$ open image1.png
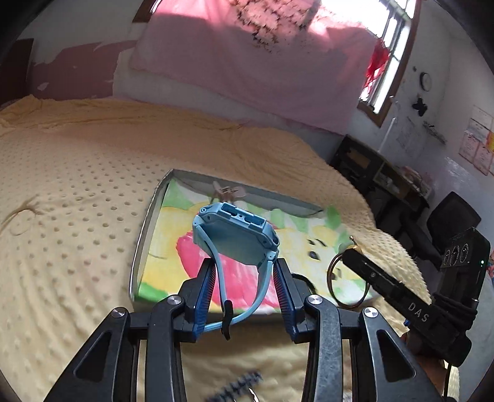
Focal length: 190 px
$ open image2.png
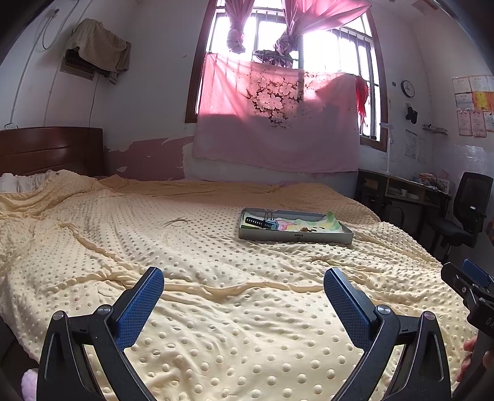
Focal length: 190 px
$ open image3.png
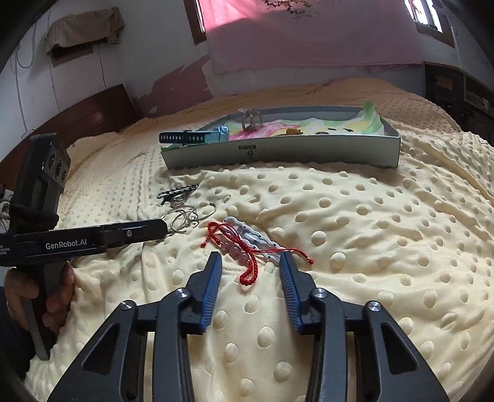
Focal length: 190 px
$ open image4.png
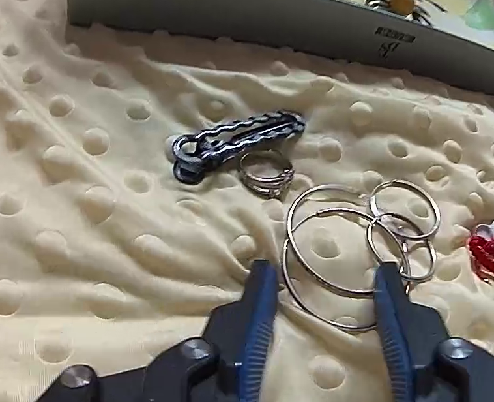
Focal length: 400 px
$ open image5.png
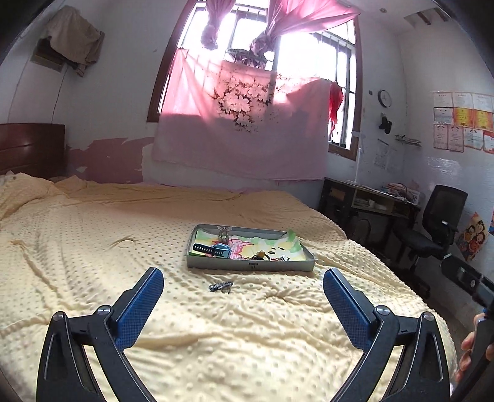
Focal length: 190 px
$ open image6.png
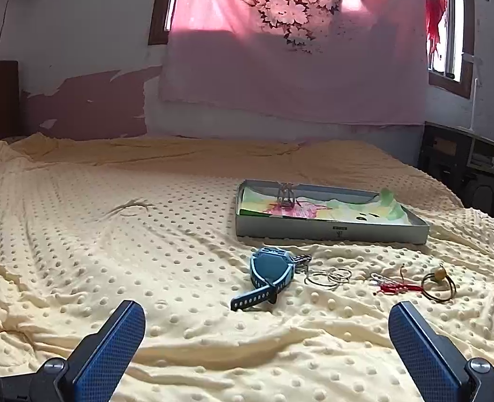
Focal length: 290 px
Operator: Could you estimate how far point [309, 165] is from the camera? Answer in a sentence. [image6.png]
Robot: Relative to the camera, point [309, 165] sits at a depth of 113.2 centimetres.
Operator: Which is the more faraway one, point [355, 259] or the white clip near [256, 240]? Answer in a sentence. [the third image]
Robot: Looking at point [355, 259] and the white clip near [256, 240], the one further back is the white clip near [256, 240].
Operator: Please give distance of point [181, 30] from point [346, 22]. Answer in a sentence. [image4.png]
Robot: In the real scene, point [181, 30] and point [346, 22] are separated by 7.9 centimetres, point to point.
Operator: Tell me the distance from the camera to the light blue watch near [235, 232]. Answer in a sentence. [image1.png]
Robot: The light blue watch near [235, 232] has a depth from the camera of 11.3 centimetres.
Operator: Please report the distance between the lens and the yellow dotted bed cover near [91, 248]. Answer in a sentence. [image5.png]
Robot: The yellow dotted bed cover near [91, 248] has a depth from the camera of 39.8 centimetres.
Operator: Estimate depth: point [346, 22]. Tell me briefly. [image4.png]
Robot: In camera coordinates, point [346, 22] has a depth of 17.6 centimetres.
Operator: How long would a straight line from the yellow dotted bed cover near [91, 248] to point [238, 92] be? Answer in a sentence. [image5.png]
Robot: The actual distance between the yellow dotted bed cover near [91, 248] and point [238, 92] is close to 135.6 centimetres.
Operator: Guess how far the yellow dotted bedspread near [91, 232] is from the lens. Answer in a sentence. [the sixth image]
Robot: The estimated depth of the yellow dotted bedspread near [91, 232] from the camera is 42.2 centimetres.
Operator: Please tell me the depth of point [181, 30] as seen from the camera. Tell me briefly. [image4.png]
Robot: The distance between the lens and point [181, 30] is 17.4 centimetres.
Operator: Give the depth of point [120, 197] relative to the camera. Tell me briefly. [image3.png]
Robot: Point [120, 197] is at a depth of 27.5 centimetres.
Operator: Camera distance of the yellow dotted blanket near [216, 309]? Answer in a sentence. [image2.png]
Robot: The depth of the yellow dotted blanket near [216, 309] is 24.8 centimetres.
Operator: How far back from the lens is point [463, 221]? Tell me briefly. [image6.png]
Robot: The image puts point [463, 221] at a depth of 52.1 centimetres.
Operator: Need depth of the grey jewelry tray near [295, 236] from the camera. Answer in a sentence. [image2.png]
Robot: Looking through the camera, the grey jewelry tray near [295, 236] is about 51.1 centimetres away.
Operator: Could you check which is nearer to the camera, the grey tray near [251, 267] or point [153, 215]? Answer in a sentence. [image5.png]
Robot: Of the grey tray near [251, 267] and point [153, 215], the lower depth value goes to the grey tray near [251, 267].
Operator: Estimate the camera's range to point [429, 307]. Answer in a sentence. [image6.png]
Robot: From where the picture was taken, point [429, 307] is about 28.8 centimetres away.
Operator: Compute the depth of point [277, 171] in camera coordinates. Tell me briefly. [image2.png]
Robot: Point [277, 171] appears at a camera distance of 147.4 centimetres.
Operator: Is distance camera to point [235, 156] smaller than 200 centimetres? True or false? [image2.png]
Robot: true
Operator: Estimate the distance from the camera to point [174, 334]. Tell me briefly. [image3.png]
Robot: The distance from the camera to point [174, 334] is 5.2 centimetres.
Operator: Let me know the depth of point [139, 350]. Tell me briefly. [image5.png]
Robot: Along the camera's viewing axis, point [139, 350] is 17.6 centimetres out.
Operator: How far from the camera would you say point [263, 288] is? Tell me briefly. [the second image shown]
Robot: Point [263, 288] lies at roughly 30.0 centimetres from the camera.
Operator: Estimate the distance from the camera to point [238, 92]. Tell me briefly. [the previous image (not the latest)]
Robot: Measured from the camera, point [238, 92] is 129.2 centimetres away.
